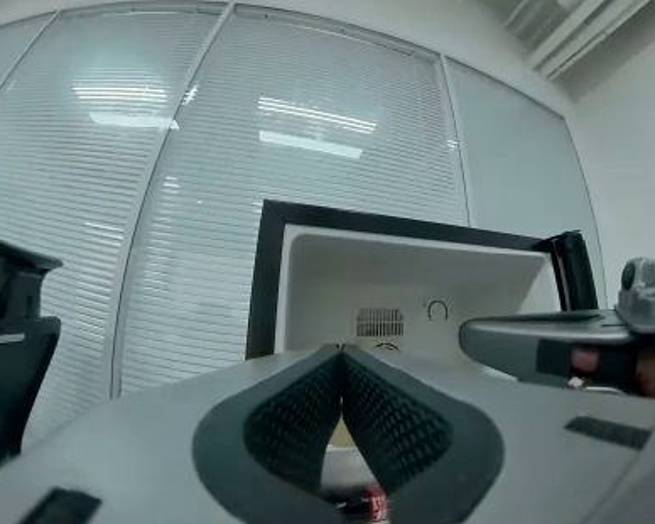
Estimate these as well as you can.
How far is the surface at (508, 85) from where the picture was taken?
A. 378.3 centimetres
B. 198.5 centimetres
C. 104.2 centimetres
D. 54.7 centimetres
C. 104.2 centimetres
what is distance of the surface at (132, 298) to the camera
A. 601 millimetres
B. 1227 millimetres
A. 601 millimetres
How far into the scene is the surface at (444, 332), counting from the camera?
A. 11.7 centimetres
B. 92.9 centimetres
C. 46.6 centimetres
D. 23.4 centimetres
C. 46.6 centimetres
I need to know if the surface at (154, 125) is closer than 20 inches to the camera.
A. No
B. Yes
A. No
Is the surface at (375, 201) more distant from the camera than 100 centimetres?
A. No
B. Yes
A. No
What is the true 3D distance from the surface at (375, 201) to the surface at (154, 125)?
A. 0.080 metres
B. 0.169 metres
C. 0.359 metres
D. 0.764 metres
D. 0.764 metres
